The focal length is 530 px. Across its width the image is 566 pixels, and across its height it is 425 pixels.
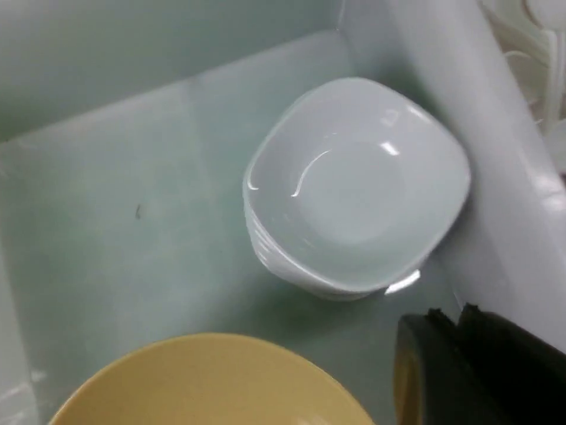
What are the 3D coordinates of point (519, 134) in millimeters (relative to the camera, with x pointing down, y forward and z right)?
(-43, 305, 130)

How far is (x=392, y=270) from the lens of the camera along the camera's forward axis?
1.080 feet

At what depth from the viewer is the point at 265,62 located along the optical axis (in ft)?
1.579

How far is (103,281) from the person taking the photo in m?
0.434

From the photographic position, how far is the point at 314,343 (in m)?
0.421

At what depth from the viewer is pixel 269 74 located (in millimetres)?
478

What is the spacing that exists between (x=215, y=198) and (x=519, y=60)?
25.0 cm

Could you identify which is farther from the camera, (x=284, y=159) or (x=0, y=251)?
(x=0, y=251)

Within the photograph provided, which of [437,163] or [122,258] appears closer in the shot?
[437,163]

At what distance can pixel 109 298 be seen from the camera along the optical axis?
430mm

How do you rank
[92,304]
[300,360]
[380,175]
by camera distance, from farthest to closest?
[92,304], [380,175], [300,360]

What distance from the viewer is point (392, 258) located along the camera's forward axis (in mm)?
334

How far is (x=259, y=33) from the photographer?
45.7 cm

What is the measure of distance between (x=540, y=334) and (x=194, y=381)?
0.703ft

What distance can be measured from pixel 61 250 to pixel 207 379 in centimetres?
18.9

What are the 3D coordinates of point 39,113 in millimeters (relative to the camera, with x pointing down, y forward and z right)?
(-86, 452, -211)

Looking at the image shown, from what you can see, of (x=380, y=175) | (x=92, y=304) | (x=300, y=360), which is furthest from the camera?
(x=92, y=304)

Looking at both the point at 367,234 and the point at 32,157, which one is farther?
the point at 32,157

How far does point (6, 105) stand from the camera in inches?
16.93

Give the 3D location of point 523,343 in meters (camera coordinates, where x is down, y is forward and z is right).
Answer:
(0.025, 0.104, 0.045)

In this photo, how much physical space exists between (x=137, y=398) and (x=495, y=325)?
0.269 metres

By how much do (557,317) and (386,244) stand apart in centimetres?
10.2

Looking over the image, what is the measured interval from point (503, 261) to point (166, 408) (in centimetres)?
23.5
